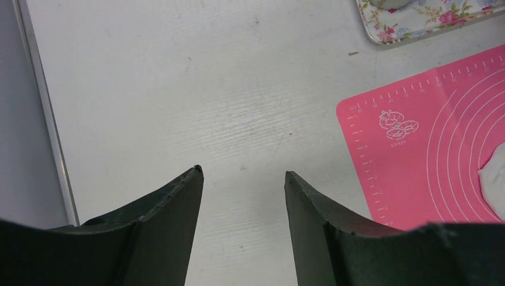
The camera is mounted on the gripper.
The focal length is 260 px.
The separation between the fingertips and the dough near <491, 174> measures 32 centimetres.
